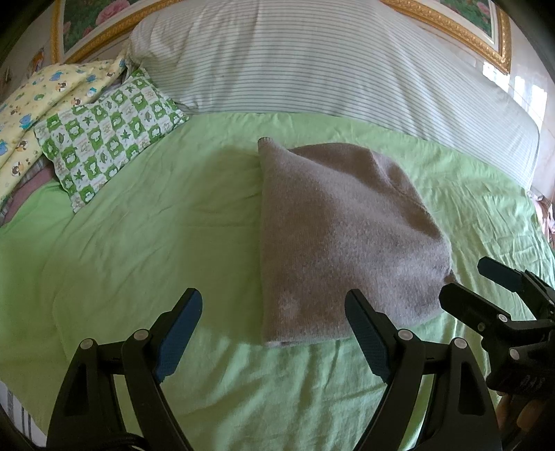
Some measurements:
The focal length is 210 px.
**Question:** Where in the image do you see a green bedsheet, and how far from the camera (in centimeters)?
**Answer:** [138, 243], 25.6cm

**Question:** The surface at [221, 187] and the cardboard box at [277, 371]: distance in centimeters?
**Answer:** I can't find the cardboard box in this picture.

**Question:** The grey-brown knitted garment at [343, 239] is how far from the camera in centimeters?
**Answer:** 18.4cm

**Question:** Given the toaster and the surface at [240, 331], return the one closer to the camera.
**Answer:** I don't see any toaster in this image.

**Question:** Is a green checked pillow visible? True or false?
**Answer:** true

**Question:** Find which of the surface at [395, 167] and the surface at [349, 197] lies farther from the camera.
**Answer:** the surface at [395, 167]

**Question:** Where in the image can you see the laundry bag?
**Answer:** I can't see the laundry bag here.

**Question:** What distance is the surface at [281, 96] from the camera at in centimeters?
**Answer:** 41.2cm

